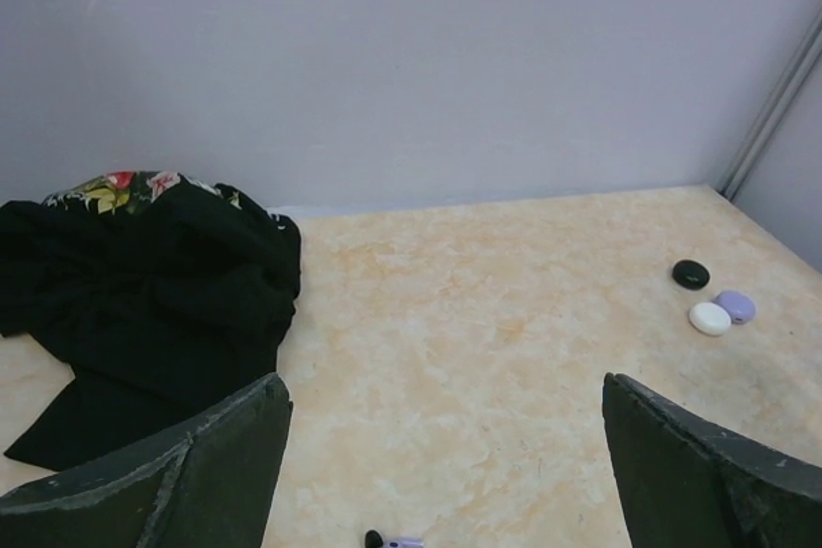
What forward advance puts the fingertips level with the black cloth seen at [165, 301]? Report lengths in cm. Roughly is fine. 25 centimeters
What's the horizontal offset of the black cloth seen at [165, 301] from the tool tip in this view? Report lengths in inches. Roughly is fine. Left 10 inches
